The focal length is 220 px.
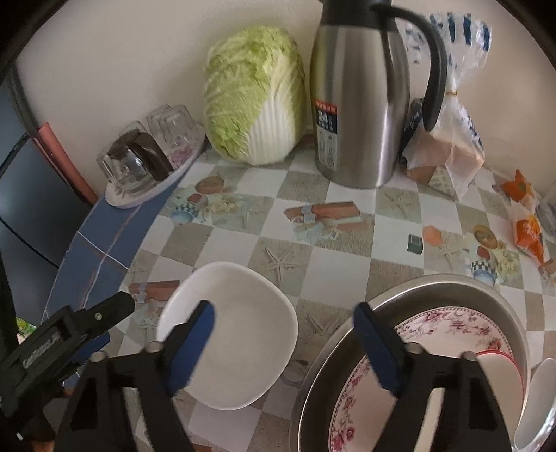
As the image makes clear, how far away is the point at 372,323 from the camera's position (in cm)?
8.2

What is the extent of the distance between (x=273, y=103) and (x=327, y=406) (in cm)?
30.1

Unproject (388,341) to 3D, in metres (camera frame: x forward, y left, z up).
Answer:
(0.070, -0.044, -0.045)

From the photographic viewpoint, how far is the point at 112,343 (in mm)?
199

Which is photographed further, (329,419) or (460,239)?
(460,239)

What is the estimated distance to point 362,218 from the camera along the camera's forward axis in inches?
10.03

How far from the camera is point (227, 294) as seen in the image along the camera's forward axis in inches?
7.98

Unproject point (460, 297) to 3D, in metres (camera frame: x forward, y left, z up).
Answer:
(0.127, -0.155, -0.056)

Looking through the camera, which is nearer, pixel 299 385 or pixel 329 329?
pixel 299 385

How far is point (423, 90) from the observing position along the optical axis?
244mm

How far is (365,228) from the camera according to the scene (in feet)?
0.803

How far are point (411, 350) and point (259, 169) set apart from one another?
319 mm

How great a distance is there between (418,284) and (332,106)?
0.203 metres

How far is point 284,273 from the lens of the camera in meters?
0.230

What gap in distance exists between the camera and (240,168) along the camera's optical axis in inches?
13.72

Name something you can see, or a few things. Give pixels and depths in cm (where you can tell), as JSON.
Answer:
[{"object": "steel basin", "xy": [454, 288], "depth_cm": 13.2}, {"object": "floral plate", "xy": [451, 324], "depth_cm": 12.6}, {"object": "bagged loaf", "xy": [451, 137], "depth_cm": 18.6}, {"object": "white square bowl", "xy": [243, 334], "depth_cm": 19.6}, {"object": "red-rimmed white bowl", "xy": [504, 373]}, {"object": "steel thermos jug", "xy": [359, 102], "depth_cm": 19.8}]

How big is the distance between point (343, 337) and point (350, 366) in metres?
0.022

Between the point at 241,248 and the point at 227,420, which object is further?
the point at 241,248
